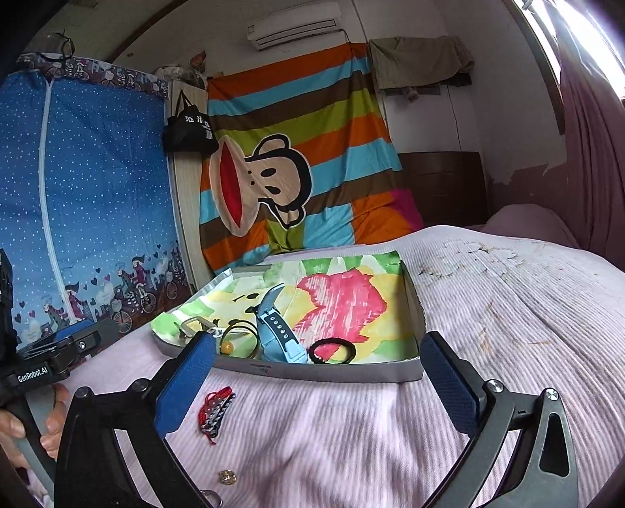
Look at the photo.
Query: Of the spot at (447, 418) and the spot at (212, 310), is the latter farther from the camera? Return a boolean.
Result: true
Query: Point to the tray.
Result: (333, 373)
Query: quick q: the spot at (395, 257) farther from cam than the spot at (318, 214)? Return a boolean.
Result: false
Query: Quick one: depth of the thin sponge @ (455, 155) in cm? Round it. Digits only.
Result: not in frame
